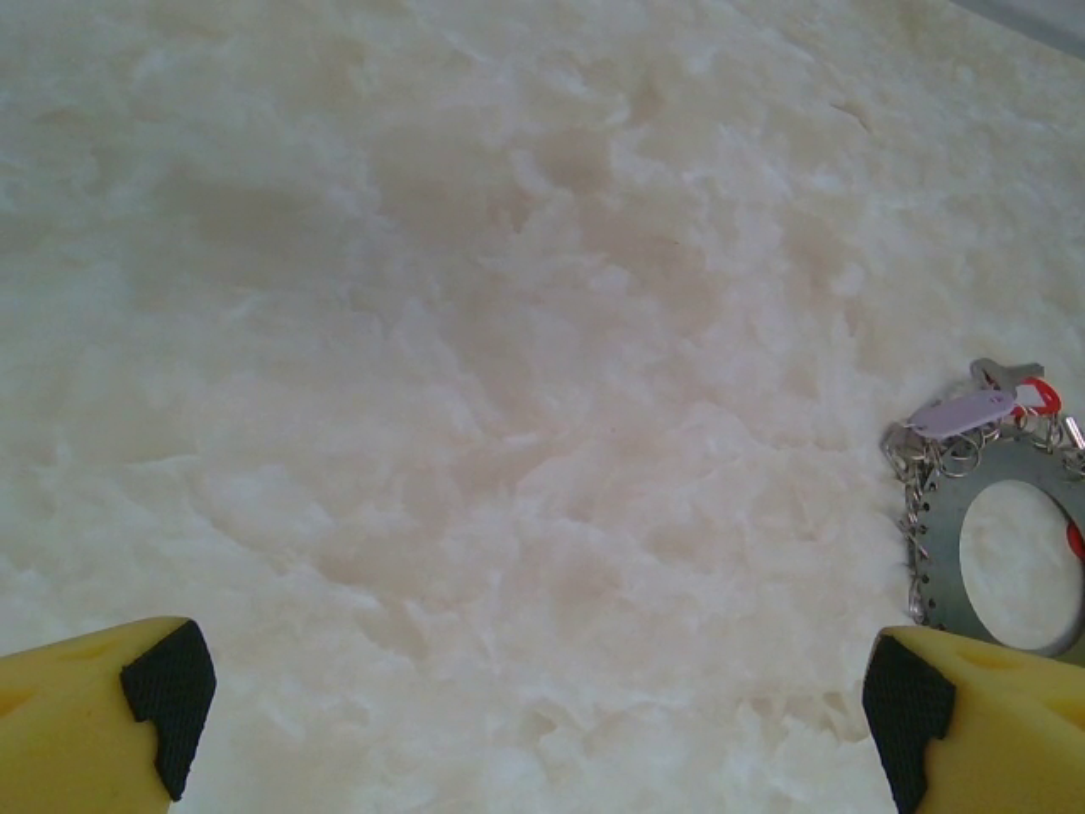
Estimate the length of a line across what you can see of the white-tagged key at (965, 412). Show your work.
Real size ≈ 5.2 cm
Endpoints: (914, 430), (1013, 397)
Size in the image = √((1013 − 914)² + (430 − 397)²) = 104 px
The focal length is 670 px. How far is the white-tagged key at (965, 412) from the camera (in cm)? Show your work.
Depth = focal length × real size ÷ size in the image = 670 × 5.2 ÷ 104 = 33.5 cm
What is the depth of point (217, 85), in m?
0.268
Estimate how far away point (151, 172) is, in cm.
25.2
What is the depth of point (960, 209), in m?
0.379
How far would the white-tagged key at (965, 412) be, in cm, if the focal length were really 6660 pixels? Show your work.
Depth = focal length × real size ÷ size in the image = 6660 × 5.2 ÷ 104 = 333.0 cm
